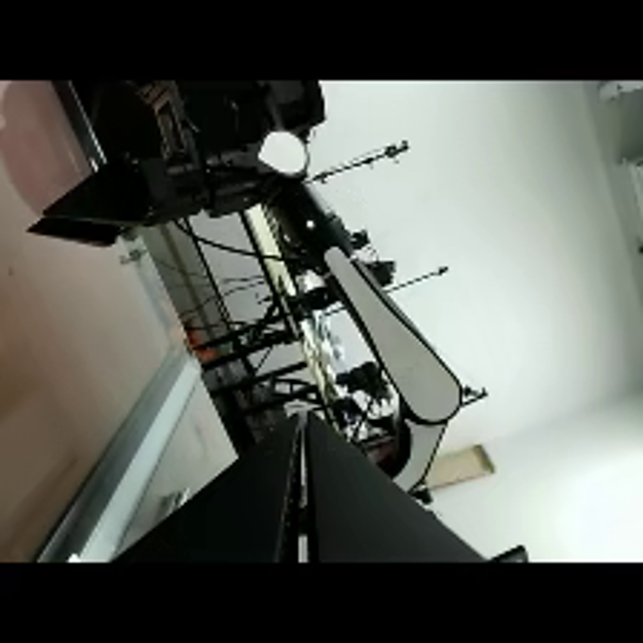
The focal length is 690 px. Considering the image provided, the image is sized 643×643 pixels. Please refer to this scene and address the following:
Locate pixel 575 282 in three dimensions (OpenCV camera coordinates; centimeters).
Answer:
(182.5, -32.4, 455.4)

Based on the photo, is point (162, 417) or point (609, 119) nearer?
point (162, 417)

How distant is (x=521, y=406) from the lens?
4895mm

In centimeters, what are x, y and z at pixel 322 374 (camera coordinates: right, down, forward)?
(10.0, 18.5, 296.5)

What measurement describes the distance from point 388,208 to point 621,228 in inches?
59.43

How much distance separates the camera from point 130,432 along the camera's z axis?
2.866 ft

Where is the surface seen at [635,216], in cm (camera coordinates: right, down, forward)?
(215.0, -73.6, 440.1)

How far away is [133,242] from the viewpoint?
1.151 m

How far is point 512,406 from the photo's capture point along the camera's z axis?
4894mm

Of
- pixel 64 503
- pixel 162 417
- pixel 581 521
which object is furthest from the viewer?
pixel 581 521

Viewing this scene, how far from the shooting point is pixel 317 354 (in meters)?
2.982

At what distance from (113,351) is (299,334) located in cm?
186.2

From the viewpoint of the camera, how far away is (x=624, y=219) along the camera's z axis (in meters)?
4.406

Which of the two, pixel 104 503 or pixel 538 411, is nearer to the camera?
pixel 104 503

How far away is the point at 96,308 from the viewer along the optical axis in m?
0.900

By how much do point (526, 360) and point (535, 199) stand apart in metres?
1.112

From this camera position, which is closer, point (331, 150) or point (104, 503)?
point (104, 503)

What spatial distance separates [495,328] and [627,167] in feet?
4.225

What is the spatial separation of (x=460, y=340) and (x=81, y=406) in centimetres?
414.2

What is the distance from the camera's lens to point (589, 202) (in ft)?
14.318

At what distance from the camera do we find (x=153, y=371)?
3.392 ft

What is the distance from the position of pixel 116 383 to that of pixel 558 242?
410.2 cm

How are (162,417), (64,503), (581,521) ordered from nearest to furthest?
1. (64,503)
2. (162,417)
3. (581,521)
